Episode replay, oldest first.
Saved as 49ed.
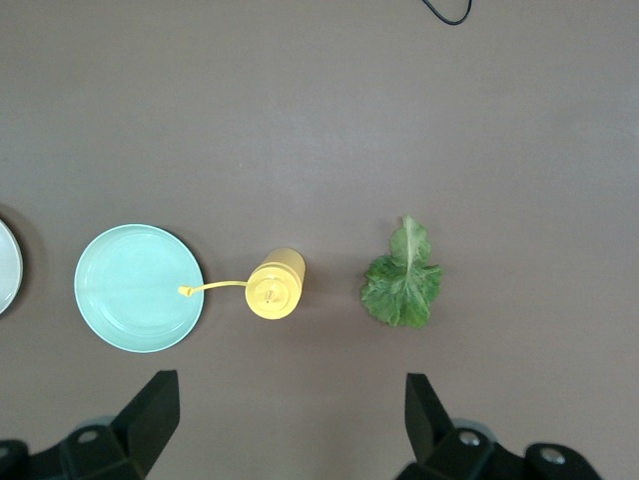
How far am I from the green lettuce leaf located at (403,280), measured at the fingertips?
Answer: 17.4 in
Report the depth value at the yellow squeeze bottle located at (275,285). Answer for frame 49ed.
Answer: 16.8 in
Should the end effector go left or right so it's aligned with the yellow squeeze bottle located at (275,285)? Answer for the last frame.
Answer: Left
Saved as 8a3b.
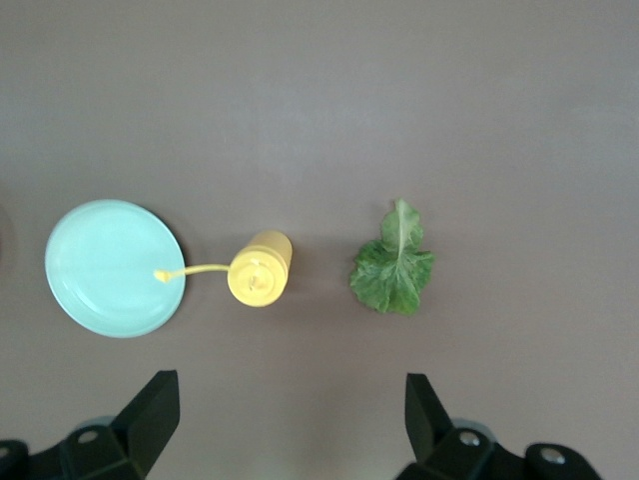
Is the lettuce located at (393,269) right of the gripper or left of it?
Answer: Right
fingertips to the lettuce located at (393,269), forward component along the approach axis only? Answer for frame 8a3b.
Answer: 15.7 in
